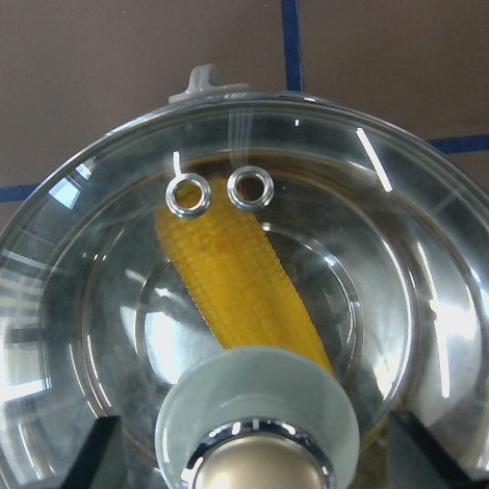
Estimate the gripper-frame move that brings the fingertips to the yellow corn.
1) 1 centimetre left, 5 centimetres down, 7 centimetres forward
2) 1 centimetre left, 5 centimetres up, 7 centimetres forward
2
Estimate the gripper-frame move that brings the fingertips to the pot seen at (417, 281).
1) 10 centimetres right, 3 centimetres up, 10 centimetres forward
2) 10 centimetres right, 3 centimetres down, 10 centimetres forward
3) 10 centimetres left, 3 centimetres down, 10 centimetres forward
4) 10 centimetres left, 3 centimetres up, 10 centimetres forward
1
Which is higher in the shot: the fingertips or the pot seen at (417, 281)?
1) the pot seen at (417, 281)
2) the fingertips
1
